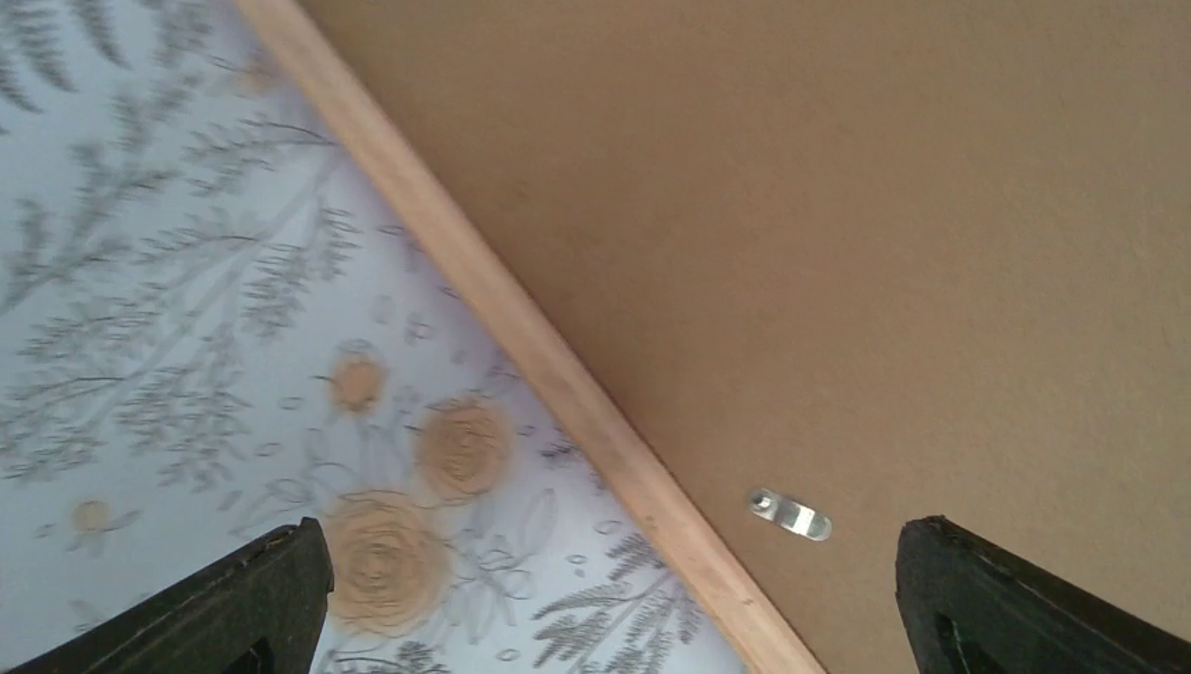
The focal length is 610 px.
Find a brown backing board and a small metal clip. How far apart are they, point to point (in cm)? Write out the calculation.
Brown backing board: pixel (829, 209), depth ≈ 17.9 cm
Small metal clip: pixel (775, 509), depth ≈ 17.0 cm
Difference across the image ≈ 8.8 cm
Depth difference = 17.9 − 17.0 = 0.9 cm
Straight-line distance = √(difference across the image² + depth difference²) = √(8.8² + 0.9²) = 8.8 cm
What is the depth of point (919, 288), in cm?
17.4
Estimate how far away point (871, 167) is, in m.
0.180
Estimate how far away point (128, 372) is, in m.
0.184
